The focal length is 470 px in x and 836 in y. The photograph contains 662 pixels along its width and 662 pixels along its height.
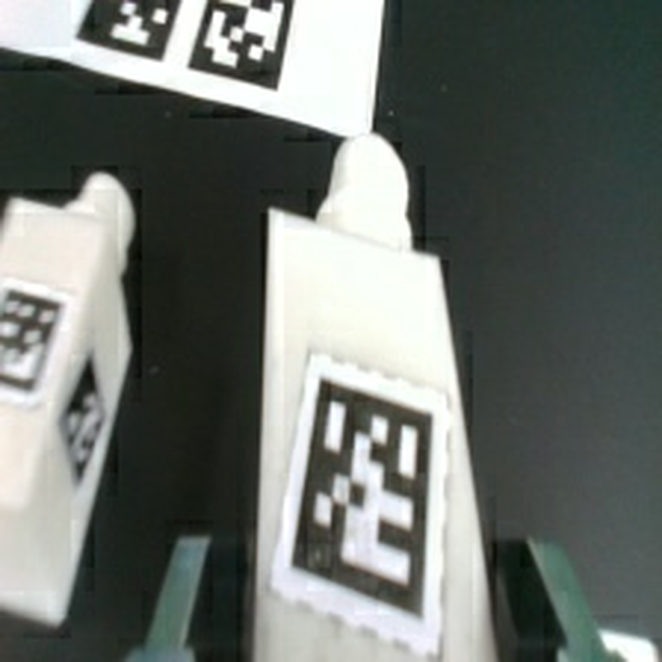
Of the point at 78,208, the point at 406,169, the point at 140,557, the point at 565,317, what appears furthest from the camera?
the point at 406,169

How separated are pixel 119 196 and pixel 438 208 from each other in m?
0.140

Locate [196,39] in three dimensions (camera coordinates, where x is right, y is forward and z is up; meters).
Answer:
(-0.075, 0.251, 0.086)

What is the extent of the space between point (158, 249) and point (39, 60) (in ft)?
0.334

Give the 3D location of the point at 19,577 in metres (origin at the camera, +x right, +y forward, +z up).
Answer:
(-0.096, 0.142, -0.043)

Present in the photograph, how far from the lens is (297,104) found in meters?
0.239

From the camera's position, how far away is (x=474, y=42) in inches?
10.41

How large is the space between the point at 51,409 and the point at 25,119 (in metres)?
0.129

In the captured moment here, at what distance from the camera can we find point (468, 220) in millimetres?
219

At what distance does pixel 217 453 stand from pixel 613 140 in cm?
21.6

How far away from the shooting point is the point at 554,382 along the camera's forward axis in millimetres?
192

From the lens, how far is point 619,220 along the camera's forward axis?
0.223 m

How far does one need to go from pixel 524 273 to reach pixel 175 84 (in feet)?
0.584

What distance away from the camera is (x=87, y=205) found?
18.1 centimetres

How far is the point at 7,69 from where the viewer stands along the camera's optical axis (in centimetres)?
23.8

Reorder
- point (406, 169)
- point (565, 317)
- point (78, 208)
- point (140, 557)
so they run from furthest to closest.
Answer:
point (406, 169)
point (565, 317)
point (78, 208)
point (140, 557)

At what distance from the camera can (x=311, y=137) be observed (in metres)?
0.232

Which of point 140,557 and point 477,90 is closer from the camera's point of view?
point 140,557

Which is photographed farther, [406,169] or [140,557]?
[406,169]

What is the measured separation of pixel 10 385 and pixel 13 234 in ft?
0.116

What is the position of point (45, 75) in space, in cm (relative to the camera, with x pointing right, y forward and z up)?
(-14.7, 23.7, 7.1)

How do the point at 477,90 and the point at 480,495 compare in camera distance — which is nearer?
the point at 480,495

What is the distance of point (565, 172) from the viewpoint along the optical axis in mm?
232
